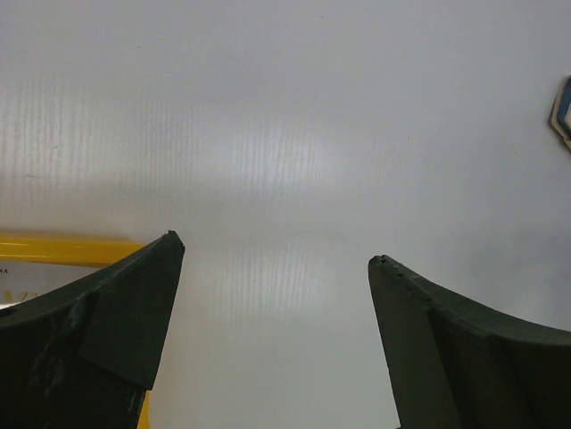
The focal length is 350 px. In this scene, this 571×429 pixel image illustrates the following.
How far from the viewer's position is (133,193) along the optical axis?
247 mm

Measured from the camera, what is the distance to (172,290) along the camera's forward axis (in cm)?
14.1

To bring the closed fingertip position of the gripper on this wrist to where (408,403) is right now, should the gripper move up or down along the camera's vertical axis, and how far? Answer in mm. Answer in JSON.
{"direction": "down", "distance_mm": 37}

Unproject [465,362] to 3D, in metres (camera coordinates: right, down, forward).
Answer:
(0.036, 0.029, 0.070)

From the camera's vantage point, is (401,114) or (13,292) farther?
(401,114)

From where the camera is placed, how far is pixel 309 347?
33.0cm

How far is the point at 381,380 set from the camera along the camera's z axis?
1.238ft

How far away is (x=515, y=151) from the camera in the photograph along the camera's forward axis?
44.0 centimetres

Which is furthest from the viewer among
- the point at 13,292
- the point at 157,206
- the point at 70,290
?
the point at 157,206

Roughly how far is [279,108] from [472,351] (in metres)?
0.256

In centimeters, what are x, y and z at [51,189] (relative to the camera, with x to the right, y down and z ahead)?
(-15.4, -1.9, 22.5)

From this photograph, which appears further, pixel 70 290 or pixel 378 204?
pixel 378 204

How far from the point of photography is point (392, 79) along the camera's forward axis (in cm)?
34.0

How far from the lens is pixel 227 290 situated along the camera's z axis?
0.941ft

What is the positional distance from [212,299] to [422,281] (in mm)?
207

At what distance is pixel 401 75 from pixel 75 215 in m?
0.311

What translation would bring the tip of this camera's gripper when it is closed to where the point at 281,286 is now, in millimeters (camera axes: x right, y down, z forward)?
(1, 41, 160)

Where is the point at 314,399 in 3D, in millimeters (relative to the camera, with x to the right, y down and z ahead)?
(26, 176, 339)

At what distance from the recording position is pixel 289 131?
0.297m

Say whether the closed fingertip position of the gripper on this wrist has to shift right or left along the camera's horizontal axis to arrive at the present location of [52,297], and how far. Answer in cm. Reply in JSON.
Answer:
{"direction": "left", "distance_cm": 5.4}

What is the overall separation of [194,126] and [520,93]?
1.340 ft

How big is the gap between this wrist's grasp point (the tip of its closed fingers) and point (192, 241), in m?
0.138

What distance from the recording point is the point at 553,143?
0.475 m

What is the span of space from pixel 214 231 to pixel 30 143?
0.133 metres

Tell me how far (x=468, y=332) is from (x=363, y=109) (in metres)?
0.290

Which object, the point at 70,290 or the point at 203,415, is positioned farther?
the point at 203,415

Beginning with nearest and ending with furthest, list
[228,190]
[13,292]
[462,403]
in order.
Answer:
1. [462,403]
2. [13,292]
3. [228,190]
